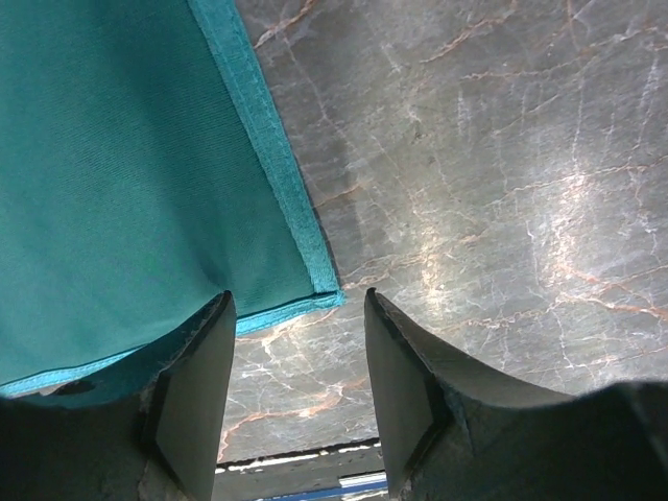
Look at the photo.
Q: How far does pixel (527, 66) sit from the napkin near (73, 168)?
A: Roughly 0.117 m in a straight line.
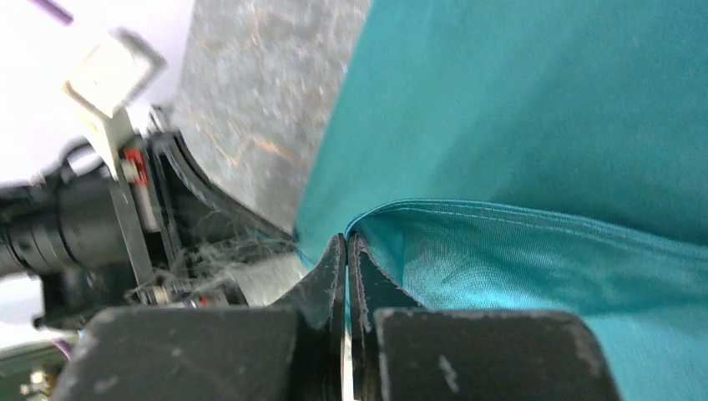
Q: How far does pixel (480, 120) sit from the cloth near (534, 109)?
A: Roughly 0.026 m in a straight line.
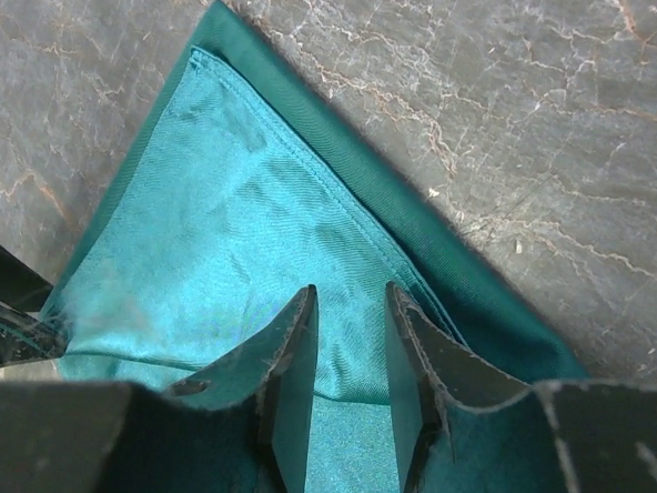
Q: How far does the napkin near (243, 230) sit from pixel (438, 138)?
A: Roughly 0.097 m in a straight line.
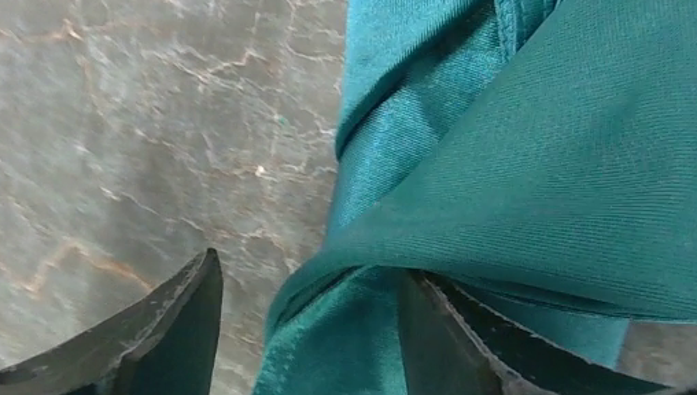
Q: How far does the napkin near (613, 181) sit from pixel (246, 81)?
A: Roughly 0.127 m in a straight line.
